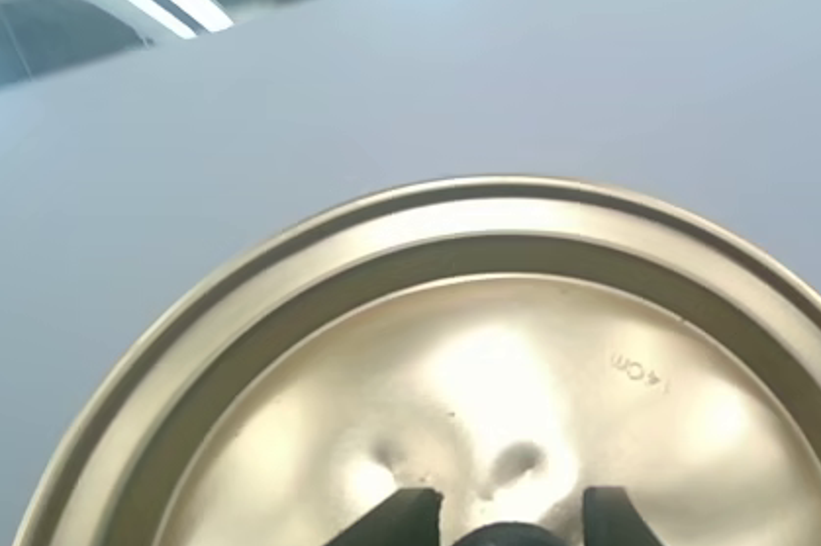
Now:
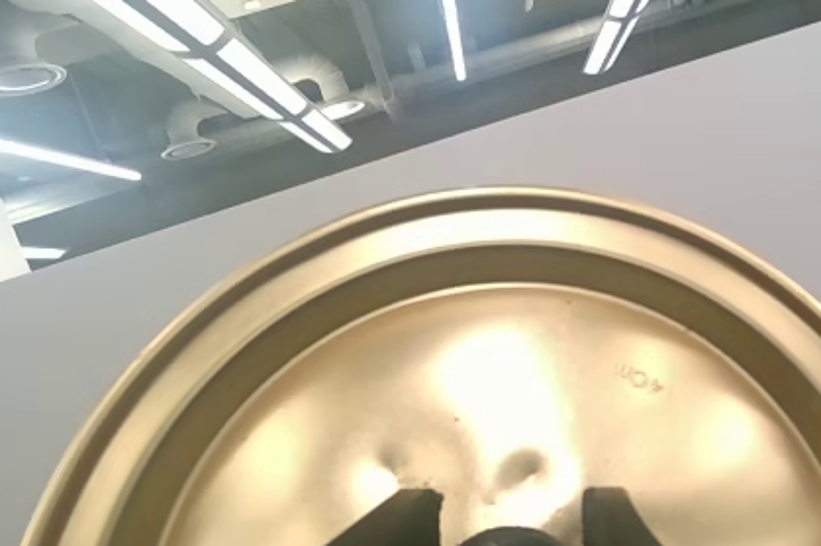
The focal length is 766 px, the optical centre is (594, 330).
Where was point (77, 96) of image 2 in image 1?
[11, 39]
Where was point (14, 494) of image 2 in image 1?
out of view
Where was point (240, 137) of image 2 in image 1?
hidden
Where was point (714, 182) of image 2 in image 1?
[696, 51]
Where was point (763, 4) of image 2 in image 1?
out of view
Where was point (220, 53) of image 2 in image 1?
out of view
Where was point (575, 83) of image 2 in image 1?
hidden
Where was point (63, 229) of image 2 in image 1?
hidden
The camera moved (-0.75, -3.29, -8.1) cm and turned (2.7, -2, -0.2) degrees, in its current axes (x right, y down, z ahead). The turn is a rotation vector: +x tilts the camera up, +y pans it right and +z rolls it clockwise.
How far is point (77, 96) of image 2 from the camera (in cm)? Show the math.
In image 1: (11, 39)
Lens distortion: too large to triangulate
Depth ≈ 368.1 cm
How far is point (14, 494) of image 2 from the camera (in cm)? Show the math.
In image 1: out of view, so can't triangulate
Depth ≈ 44.6 cm
